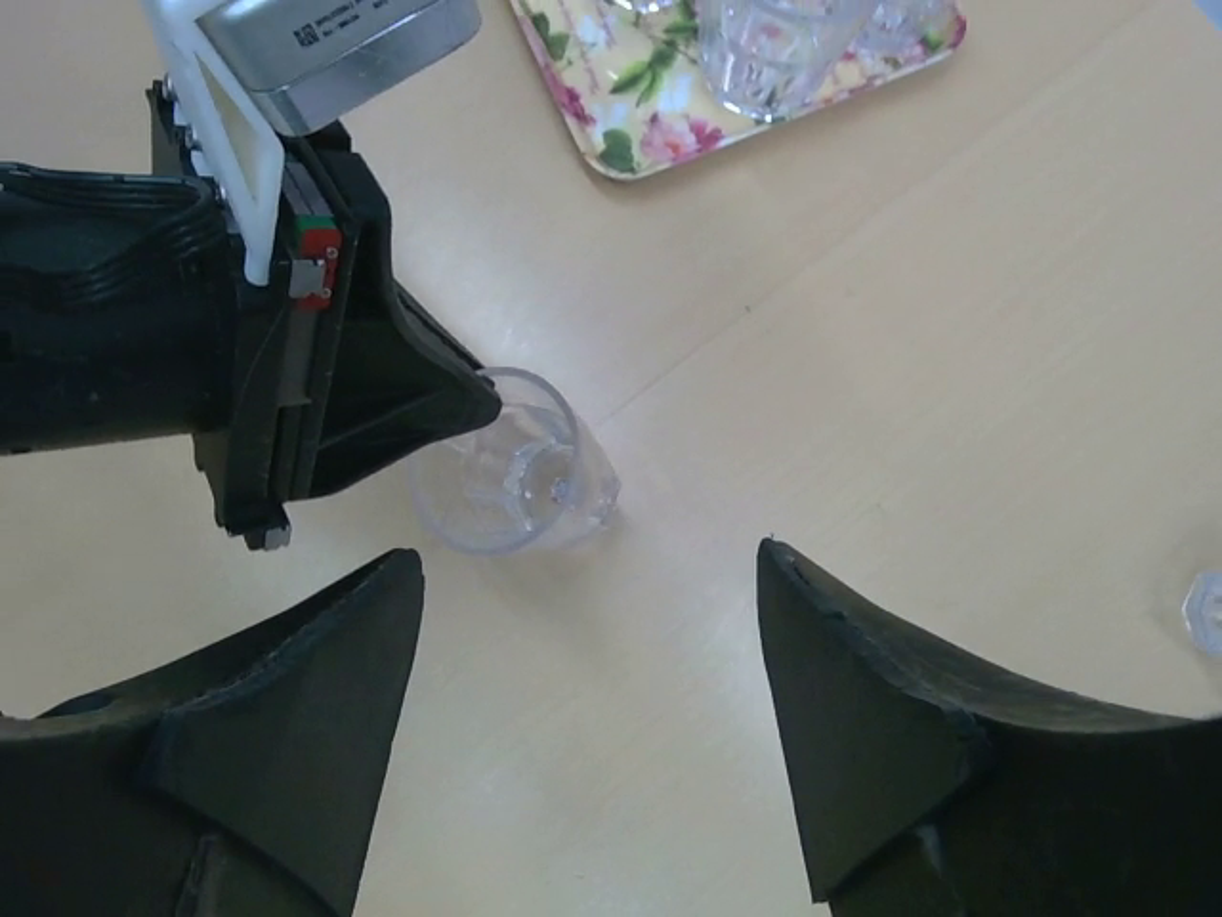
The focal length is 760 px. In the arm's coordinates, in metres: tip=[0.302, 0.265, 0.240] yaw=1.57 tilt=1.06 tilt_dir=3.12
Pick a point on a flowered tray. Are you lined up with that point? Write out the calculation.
Flowered tray: pixel (621, 71)
Going straight down, the gripper lands at: (592, 586)
Gap right in the image ≈ 0.017 m
Gap up in the image ≈ 0.261 m
Image right, in the arm's axes = (cos(yaw), sin(yaw)) = (cos(1.57), sin(1.57)) = (0.001, 1.000)
Image up, in the arm's axes = (-sin(yaw), cos(yaw)) = (-1.000, 0.001)
Move = gap right · image right + gap up · image up = 0.017 · (0.001, 1.000) + 0.261 · (-1.000, 0.001) = (-0.261, 0.017) m
Goal = tip + move = (0.302, 0.265) + (-0.261, 0.017) = (0.041, 0.282) m
Distance to move = √((-0.261)² + 0.017²) = 0.262 m
Lined up (within 0.02 m)? 0.262 ≥ 0.02, so no
